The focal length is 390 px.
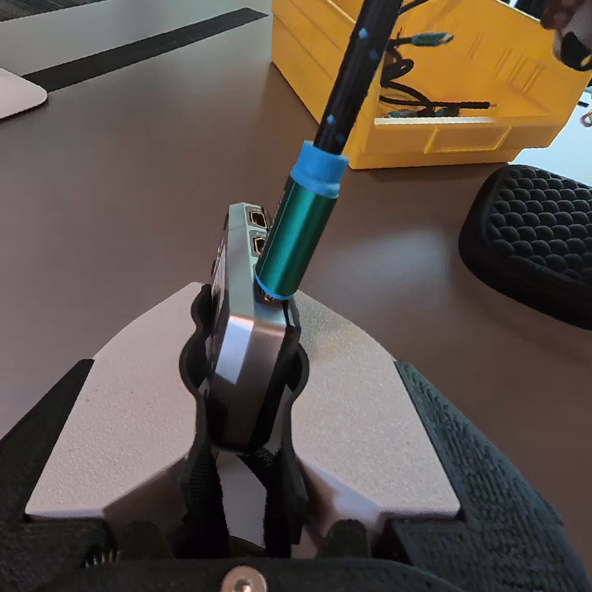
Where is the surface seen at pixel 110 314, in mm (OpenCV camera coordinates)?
(-112, 12, 223)

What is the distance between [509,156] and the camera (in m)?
0.436

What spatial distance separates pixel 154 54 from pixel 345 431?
56.1 centimetres

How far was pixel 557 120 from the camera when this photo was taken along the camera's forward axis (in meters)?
0.401

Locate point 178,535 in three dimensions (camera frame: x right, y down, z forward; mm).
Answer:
(-49, 99, 151)

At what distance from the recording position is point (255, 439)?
0.097m

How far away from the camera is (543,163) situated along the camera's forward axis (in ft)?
1.531

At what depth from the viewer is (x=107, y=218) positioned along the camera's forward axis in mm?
277

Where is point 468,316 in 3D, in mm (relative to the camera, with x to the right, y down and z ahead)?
(113, 16, 283)

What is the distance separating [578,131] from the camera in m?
0.547

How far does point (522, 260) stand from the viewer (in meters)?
0.303

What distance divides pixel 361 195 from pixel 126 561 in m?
0.344

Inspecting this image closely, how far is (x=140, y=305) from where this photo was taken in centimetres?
23.2

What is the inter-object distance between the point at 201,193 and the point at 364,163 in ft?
0.499

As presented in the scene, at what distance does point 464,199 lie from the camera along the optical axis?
1.272 feet
